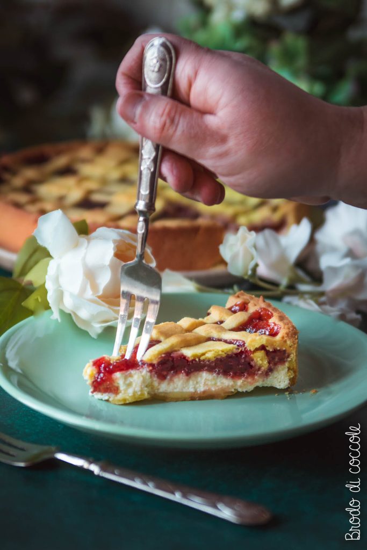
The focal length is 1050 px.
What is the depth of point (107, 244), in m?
0.560
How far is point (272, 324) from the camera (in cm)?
55.2
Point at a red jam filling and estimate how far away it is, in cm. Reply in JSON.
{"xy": [186, 366], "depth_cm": 53.0}
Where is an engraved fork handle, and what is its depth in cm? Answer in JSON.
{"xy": [150, 148], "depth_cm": 49.8}
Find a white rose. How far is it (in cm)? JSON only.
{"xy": [85, 270], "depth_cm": 55.6}
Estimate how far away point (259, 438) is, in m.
0.456
